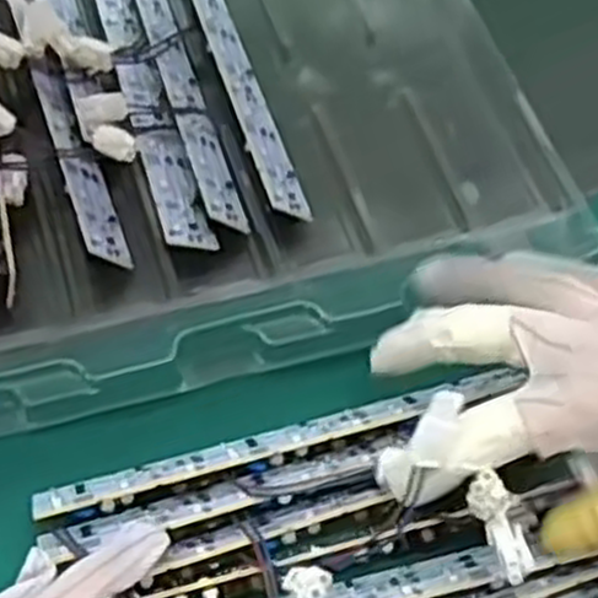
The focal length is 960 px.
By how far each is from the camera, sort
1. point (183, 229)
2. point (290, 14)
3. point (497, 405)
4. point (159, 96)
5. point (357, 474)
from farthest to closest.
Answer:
point (290, 14) > point (159, 96) > point (183, 229) > point (357, 474) > point (497, 405)

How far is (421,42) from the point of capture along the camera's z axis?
480 millimetres

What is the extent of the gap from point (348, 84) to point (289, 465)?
20.5 cm

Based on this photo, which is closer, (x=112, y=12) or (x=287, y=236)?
(x=287, y=236)

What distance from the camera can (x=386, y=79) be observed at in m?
0.471

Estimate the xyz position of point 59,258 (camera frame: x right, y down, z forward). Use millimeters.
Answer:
(-102, -17, 407)

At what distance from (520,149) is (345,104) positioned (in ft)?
0.275

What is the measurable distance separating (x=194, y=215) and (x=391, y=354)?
0.362ft

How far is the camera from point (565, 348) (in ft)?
1.010

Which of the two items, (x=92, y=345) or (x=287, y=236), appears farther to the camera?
(x=287, y=236)

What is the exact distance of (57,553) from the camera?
314 mm

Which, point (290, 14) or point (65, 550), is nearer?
point (65, 550)

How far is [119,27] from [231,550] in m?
0.262

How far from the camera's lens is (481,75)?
18.40 inches

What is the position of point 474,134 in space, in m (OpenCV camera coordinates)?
(0.081, -0.076, 0.451)

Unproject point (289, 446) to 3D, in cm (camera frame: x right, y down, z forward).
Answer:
(-0.4, 5.4, 34.8)

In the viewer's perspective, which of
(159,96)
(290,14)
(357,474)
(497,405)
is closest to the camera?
(497,405)

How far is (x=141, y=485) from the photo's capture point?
13.19 inches

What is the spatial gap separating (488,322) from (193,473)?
0.380 feet

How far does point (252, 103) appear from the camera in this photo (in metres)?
0.440

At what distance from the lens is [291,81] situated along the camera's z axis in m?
0.474

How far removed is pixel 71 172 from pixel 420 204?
0.150m

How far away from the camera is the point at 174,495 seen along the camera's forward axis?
343mm
